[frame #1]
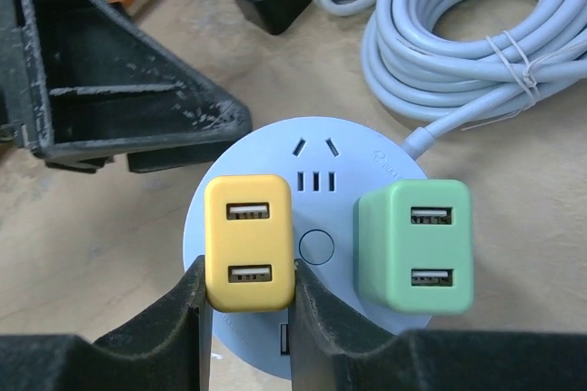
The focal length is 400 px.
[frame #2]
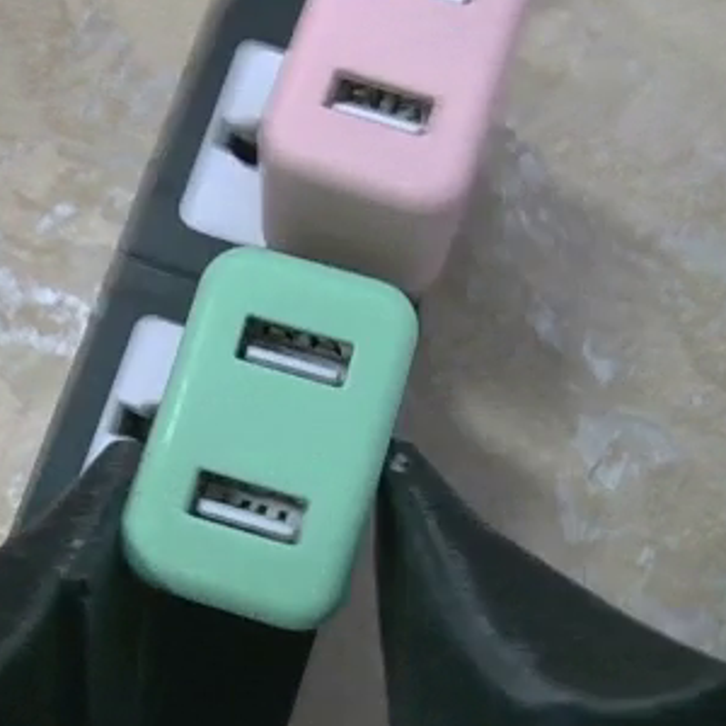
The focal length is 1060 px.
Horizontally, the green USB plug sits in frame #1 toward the right.
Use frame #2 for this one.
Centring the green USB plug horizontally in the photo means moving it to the right.
